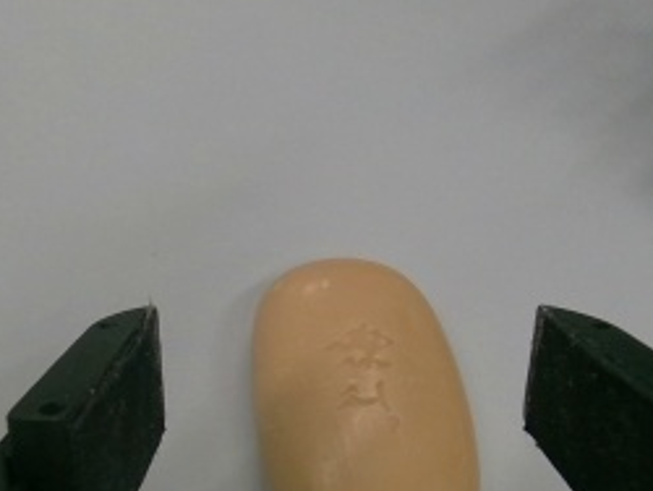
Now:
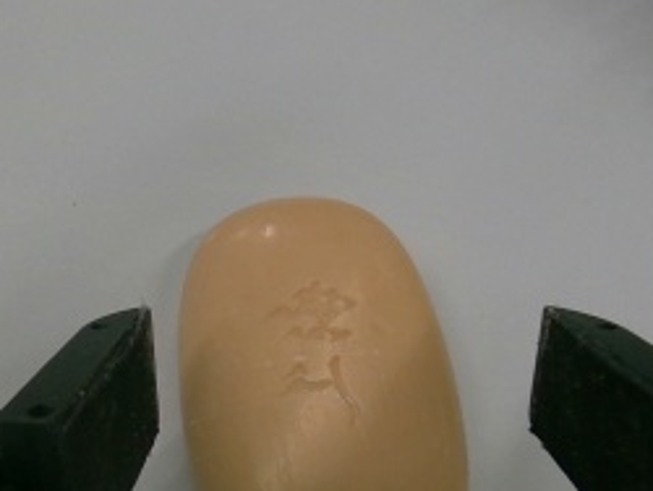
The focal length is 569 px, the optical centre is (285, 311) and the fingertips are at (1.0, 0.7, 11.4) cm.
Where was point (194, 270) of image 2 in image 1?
[262, 312]
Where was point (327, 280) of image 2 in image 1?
[372, 323]
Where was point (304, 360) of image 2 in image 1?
[356, 382]
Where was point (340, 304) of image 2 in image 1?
[382, 341]
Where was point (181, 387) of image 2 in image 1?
[253, 402]
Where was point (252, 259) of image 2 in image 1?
[310, 305]
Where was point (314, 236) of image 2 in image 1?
[360, 289]
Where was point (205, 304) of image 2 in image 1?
[273, 338]
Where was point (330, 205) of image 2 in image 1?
[370, 265]
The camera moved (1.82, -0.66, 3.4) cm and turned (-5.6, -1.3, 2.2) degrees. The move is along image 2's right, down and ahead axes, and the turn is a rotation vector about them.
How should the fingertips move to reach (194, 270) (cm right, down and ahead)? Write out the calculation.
Same point in image 1: (262, 312)
Lens distortion: small
With the camera's turn undone = (262, 312) rotated by (5.6, 1.3, -2.2) degrees = (274, 257)
Parallax in x = 274 − 194 = 80 px
Pixels from centre = 274 − 285 = -11 px
Depth = (focal length × move right − pixels from centre × move ahead) / parallax = (569 × 1.82 − (-11) × 3.4) / 80 = (1035.58 − (-37.4)) / 80 = 1072.98 / 80 = 13.4 cm
Right of the camera = (x − centre x) × depth / focal length = (194 − 285) × 13.4 / 569 = -2.1 cm
Down from the camera = (y − centre y) × depth / focal length = (270 − 311) × 13.4 / 569 = -1.0 cm
Offset = (right, down, depth) − fingertips = (-2.1, -1.0, 13.4) − (1.0, 0.7, 11.4) = (-3.1, -1.7, 2.0) cm
Is that point where the fingertips would close? no
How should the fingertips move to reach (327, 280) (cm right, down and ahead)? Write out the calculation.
Same point in image 1: (372, 323)
Lens distortion: small
With the camera's turn undone = (372, 323) rotated by (5.6, 1.3, -2.2) degrees = (385, 264)
Parallax in x = 385 − 327 = 58 px
Pixels from centre = 385 − 285 = 100 px
Depth = (focal length × move right − pixels from centre × move ahead) / parallax = (569 × 1.82 − 100 × 3.4) / 58 = (1035.58 − 340) / 58 = 695.58 / 58 = 12.0 cm
Right of the camera = (x − centre x) × depth / focal length = (327 − 285) × 12.0 / 569 = 0.9 cm
Down from the camera = (y − centre y) × depth / focal length = (280 − 311) × 12.0 / 569 = -0.7 cm
Offset = (right, down, depth) − fingertips = (0.9, -0.7, 12.0) − (1.0, 0.7, 11.4) = (-0.1, -1.4, 0.6) cm
Is that point where the fingertips would close? maybe
